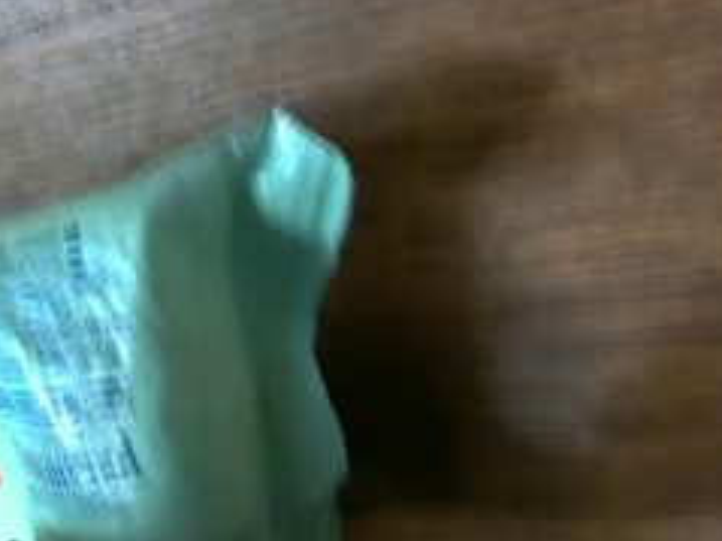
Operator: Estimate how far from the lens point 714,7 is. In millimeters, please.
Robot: Approximately 85 mm.
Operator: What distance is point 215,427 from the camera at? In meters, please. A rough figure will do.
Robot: Approximately 0.08 m.
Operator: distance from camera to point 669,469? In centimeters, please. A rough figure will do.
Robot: Approximately 10 cm.
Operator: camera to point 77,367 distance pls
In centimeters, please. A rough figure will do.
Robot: Approximately 8 cm.
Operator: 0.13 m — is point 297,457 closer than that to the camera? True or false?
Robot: True.
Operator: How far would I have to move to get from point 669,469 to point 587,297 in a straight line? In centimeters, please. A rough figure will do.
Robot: Approximately 2 cm.
